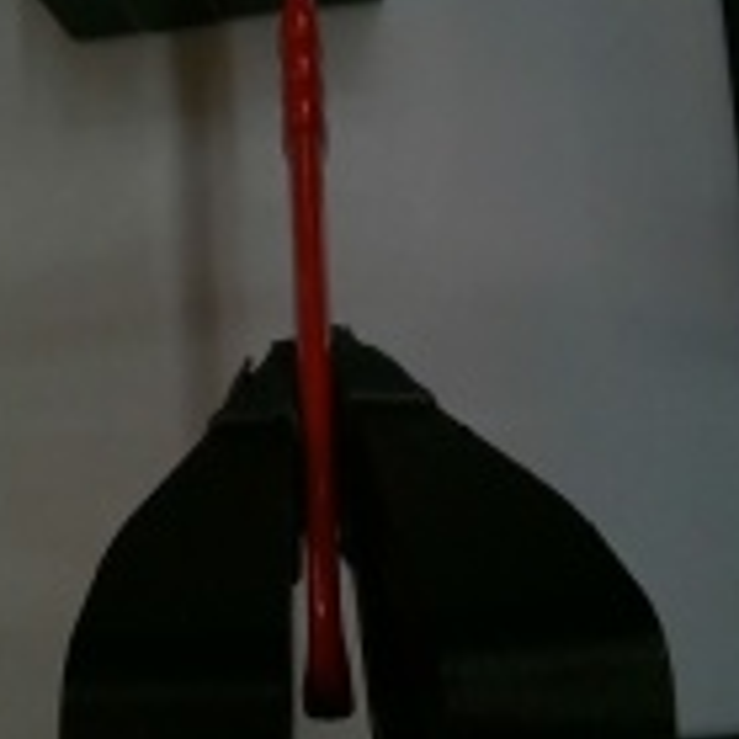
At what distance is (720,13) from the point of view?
0.744 ft

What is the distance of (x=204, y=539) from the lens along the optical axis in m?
0.086

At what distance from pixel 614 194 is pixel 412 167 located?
2.09 inches

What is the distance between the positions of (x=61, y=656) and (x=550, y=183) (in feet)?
0.539

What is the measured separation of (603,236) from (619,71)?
0.033 metres

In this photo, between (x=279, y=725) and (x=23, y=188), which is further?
(x=23, y=188)

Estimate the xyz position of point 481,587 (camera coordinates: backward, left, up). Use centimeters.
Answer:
(-8.1, -1.0, -1.5)

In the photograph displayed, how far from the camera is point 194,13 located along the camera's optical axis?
0.717ft

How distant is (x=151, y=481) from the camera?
0.738ft

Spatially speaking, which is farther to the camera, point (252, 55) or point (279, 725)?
point (252, 55)

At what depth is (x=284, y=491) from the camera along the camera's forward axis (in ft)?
0.312

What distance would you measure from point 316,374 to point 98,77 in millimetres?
145

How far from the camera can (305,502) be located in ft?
0.354

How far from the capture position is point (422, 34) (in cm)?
22.7

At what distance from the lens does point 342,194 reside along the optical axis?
0.226 meters

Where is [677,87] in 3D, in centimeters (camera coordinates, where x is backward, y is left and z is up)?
(-22.7, -8.0, 5.6)

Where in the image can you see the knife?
[289,77]
